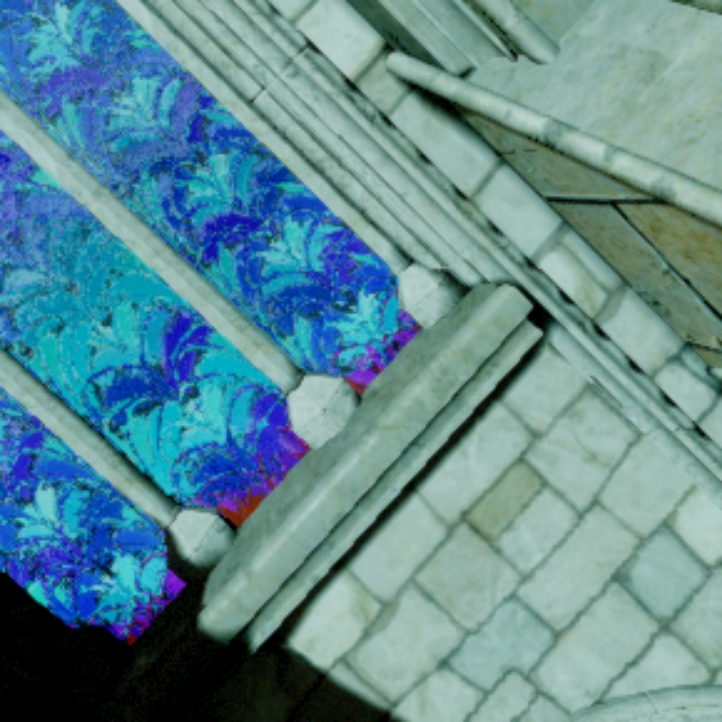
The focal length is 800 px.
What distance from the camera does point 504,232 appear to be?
3385mm

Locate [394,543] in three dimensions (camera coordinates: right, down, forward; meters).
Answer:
(0.11, 0.75, 3.71)

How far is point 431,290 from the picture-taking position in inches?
143

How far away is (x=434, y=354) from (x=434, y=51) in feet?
4.02

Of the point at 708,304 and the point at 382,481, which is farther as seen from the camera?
the point at 382,481

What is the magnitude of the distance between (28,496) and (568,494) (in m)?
2.54

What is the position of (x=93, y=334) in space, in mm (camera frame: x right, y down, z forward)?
(-2710, -260, 7829)

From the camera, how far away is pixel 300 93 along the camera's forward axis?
3184mm

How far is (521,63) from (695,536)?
7.76 ft

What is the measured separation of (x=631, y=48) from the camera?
8.83 feet

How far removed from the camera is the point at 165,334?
11.3 m

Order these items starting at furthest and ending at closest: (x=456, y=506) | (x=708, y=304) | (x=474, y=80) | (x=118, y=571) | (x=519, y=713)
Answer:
(x=118, y=571) → (x=519, y=713) → (x=456, y=506) → (x=708, y=304) → (x=474, y=80)

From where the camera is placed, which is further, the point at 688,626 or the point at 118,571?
the point at 118,571

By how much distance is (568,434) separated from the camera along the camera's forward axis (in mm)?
3834

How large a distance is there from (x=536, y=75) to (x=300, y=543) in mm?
1990

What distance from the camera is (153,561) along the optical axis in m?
6.76

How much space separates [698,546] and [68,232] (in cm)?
895

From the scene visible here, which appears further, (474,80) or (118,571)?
(118,571)

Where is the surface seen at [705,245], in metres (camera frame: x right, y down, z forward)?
(1.07, -0.39, 2.73)

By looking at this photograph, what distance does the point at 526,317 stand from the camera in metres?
3.47

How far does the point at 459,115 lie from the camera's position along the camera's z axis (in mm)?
3237

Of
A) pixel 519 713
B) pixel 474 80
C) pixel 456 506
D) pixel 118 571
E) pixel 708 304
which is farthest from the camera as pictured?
pixel 118 571

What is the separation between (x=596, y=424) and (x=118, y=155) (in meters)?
8.62
